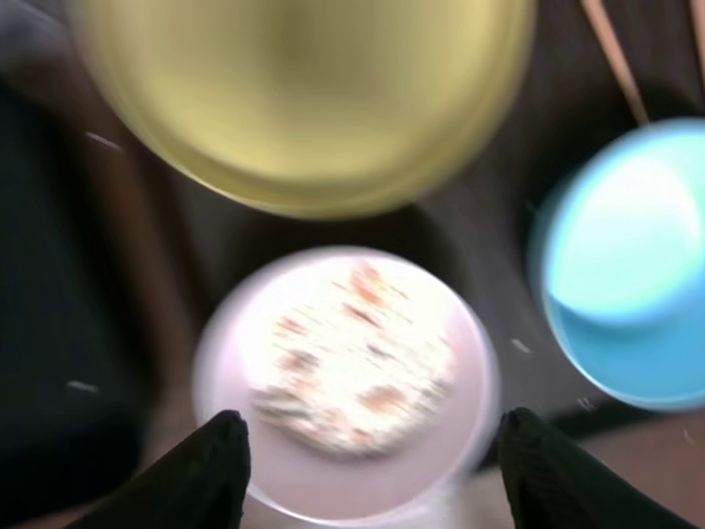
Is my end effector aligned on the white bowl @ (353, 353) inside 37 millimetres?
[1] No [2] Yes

1

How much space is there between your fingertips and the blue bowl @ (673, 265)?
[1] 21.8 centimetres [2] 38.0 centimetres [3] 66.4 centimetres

1

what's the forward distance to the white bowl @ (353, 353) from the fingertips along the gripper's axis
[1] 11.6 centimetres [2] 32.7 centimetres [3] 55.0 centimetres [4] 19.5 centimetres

1

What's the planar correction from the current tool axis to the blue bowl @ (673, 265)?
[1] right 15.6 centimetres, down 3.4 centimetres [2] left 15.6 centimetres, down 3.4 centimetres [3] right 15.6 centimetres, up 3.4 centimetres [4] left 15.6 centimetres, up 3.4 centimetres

1

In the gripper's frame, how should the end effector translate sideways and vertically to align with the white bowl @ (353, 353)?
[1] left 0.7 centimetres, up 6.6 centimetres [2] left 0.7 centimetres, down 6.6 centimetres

2

